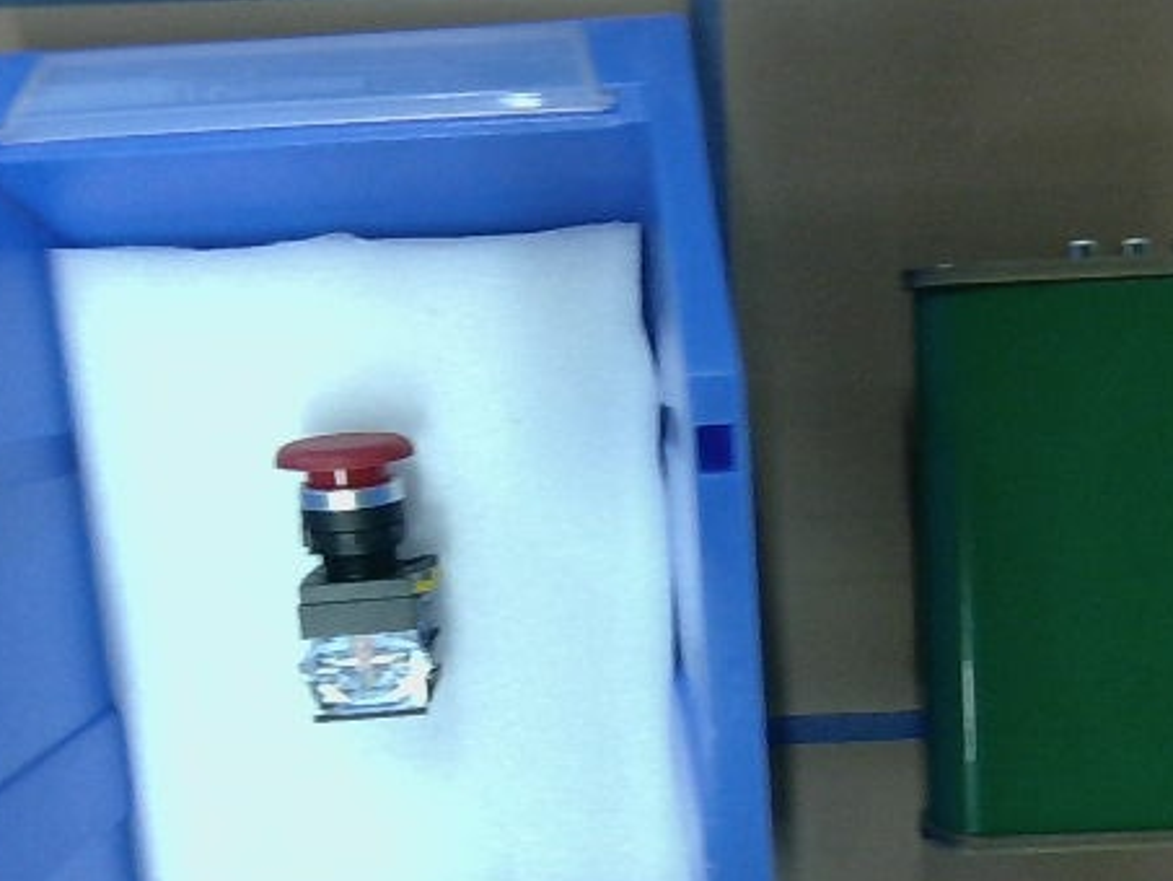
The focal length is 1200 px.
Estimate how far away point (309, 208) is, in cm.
33.4
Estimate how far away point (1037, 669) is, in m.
0.327
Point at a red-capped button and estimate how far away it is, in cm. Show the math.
Position in the image: (340, 459)
Endpoints: (278, 461), (400, 461)
Size in the image = 400 - 278 = 122 px
Physical size ≈ 3.2 cm
Distance from the camera = focal length · physical size / size in the image = 1200 · 3.2 / 122 = 31.5 cm
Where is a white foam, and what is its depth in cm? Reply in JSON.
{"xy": [488, 848], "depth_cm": 37.1}
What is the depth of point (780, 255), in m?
0.376
